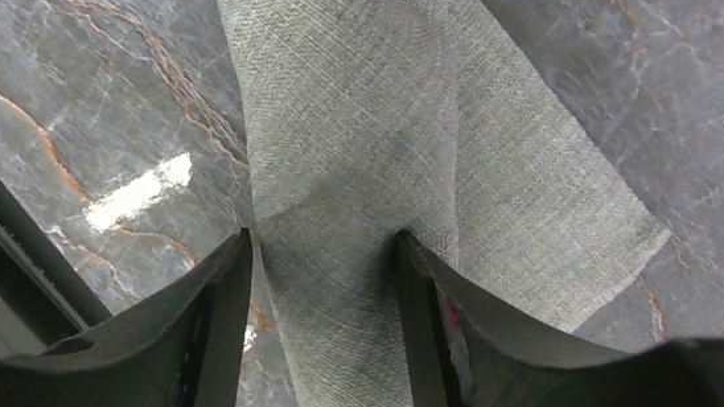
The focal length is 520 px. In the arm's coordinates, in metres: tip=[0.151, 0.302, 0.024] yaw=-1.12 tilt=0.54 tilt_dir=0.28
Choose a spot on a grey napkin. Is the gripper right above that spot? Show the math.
Grey napkin: pixel (398, 112)
Spot straight below the gripper: (322, 246)
Gap right in the image ≈ 0.017 m
Gap up in the image ≈ 0.043 m
Image right, in the arm's axes = (cos(yaw), sin(yaw)) = (cos(-1.12), sin(-1.12)) = (0.436, -0.900)
Image up, in the arm's axes = (-sin(yaw), cos(yaw)) = (0.900, 0.436)
Move = gap right × image right + gap up × image up = 0.017 × (0.436, -0.900) + 0.043 × (0.900, 0.436) = (0.046, 0.003) m
Target = tip + move = (0.151, 0.302) + (0.046, 0.003) = (0.197, 0.305) m
Length of the move = √(0.046² + 0.003²) = 0.046 m
Lined up (within 0.02 m)? 0.046 ≥ 0.02, so no
